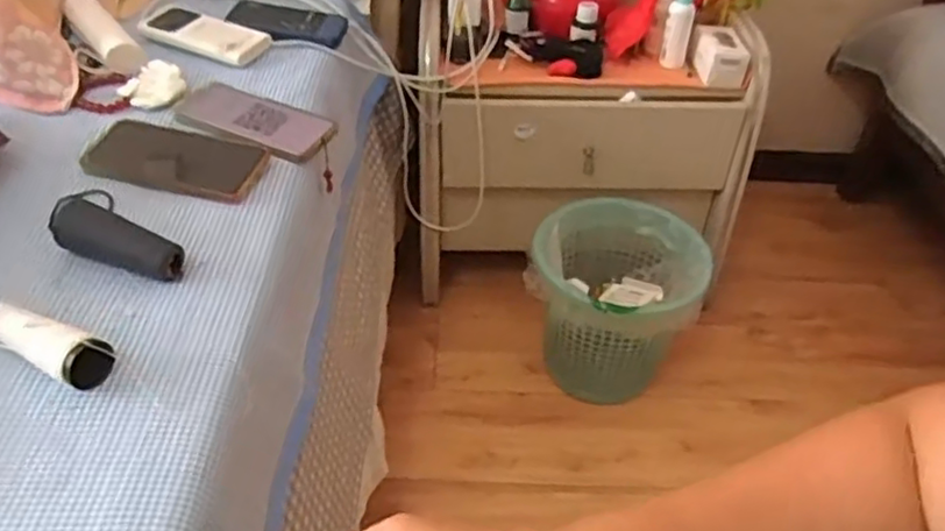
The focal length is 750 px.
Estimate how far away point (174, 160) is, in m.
0.713
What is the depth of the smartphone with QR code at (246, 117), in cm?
78.1
